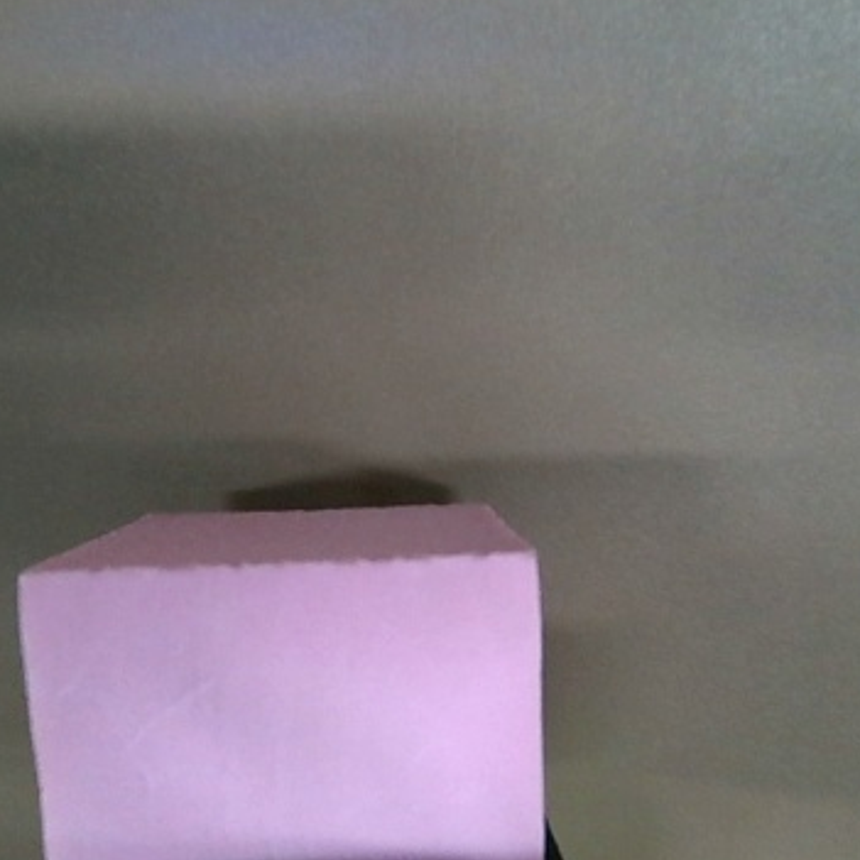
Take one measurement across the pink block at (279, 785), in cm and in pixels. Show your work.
Physical size ~ 5.9 cm
Endpoints: (41, 791), (539, 779)
Size in pixels = sqrt((539 - 41)**2 + (791 - 779)**2) = 498 px
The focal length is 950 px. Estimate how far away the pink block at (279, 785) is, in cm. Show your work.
Depth = focal length * physical size / size in pixels = 950 * 5.9 / 498 = 11.3 cm
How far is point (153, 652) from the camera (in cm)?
10.8
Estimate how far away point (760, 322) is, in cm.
15.9
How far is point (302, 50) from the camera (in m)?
0.150
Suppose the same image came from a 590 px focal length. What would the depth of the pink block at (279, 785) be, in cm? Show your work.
Depth = focal length * physical size / size in pixels = 590 * 5.9 / 498 = 7.0 cm
